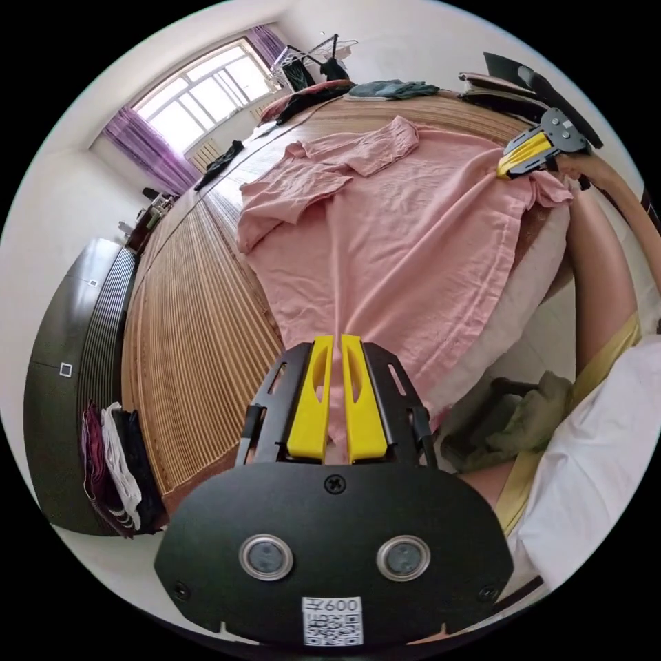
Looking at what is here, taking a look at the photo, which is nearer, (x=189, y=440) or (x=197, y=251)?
(x=189, y=440)

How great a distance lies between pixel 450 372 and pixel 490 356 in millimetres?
83

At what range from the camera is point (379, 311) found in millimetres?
239

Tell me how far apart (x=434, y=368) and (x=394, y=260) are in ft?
0.506

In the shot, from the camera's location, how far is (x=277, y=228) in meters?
0.366

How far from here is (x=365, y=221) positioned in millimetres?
289

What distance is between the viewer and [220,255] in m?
0.450

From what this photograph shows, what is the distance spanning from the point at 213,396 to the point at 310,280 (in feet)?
0.911

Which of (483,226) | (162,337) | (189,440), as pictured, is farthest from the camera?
(162,337)

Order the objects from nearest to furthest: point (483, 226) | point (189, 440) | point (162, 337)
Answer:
point (483, 226), point (189, 440), point (162, 337)

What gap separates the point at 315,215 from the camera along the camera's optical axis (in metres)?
0.332

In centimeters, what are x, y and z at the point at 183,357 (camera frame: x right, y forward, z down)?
(-37.2, 39.2, 4.7)

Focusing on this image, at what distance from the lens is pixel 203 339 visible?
14.59 inches

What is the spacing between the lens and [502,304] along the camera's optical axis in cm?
20.0

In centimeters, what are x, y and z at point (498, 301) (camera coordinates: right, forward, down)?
(21.4, 19.7, -4.7)

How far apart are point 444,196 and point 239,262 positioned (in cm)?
44.1

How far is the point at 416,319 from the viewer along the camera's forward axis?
22.2 cm

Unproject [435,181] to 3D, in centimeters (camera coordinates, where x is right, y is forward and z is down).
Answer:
(19.1, 26.7, -29.5)

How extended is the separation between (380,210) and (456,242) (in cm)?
14.0

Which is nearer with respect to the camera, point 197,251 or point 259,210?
point 259,210

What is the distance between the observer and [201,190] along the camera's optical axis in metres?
0.864

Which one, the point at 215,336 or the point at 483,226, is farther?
the point at 215,336

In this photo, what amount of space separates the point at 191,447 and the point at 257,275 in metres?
0.381
